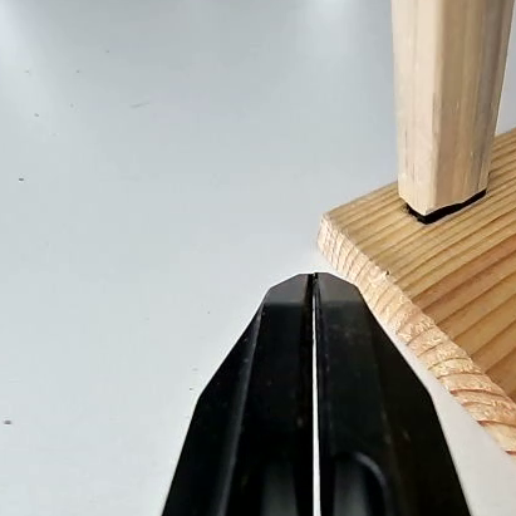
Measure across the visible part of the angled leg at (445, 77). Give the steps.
True size ≈ 3.6 cm
Endpoints: (396, 77), (502, 77)
Size in the image = 502 - 396 = 106 px
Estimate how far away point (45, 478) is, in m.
0.112
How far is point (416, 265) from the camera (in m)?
0.143
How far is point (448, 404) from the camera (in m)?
0.131
